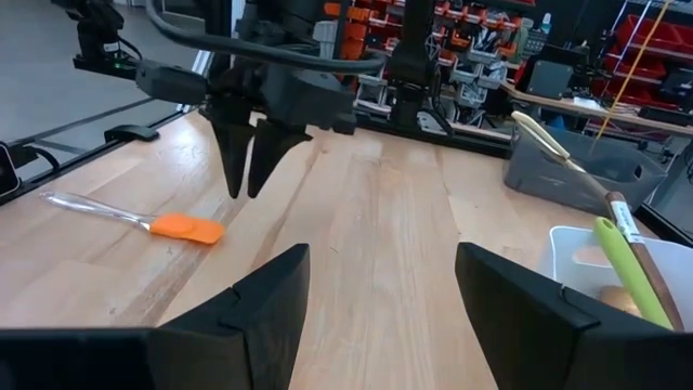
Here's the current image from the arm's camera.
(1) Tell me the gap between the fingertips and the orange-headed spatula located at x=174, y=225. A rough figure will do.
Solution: 26 centimeters
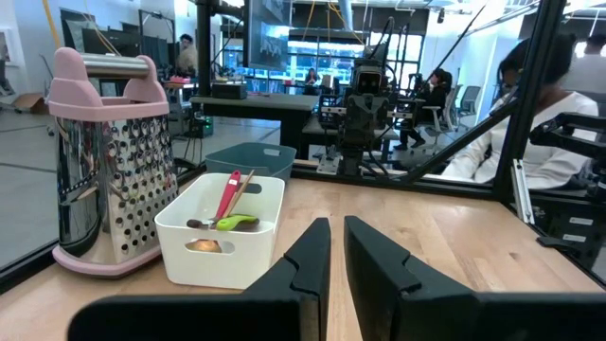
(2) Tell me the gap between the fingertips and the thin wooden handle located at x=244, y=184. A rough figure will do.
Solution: 39 centimeters
